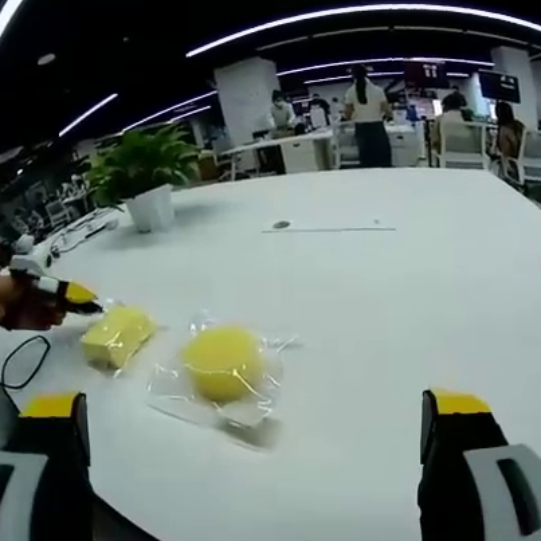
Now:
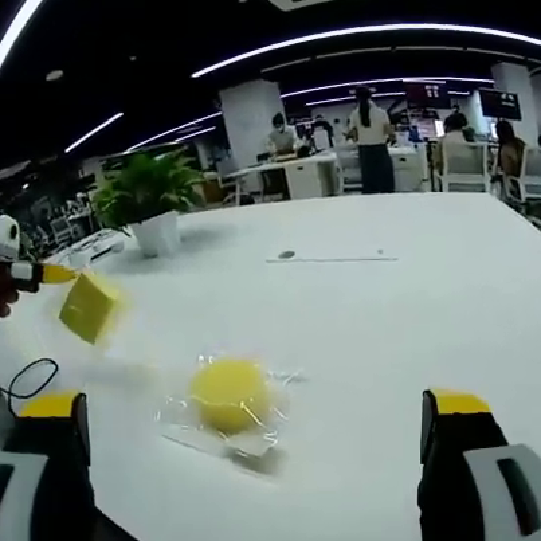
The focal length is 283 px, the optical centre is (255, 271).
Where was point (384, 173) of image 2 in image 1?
[381, 150]
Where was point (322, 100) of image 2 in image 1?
[319, 78]
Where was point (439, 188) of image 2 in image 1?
[437, 166]
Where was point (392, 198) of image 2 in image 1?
[390, 172]
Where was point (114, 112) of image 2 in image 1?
[108, 93]
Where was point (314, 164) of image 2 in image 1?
[310, 141]
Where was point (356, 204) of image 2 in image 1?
[353, 178]
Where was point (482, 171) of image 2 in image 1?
[480, 150]
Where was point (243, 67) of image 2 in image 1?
[239, 46]
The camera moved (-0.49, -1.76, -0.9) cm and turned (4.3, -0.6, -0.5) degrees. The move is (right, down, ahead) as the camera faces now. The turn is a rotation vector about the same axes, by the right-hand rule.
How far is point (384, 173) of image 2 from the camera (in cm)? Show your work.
Same point in image 1: (381, 150)
Lens distortion: too large to triangulate
Estimated depth ≈ 242.7 cm
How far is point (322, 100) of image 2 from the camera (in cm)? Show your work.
Same point in image 1: (319, 78)
Lens distortion: too large to triangulate
Estimated depth ≈ 507.7 cm
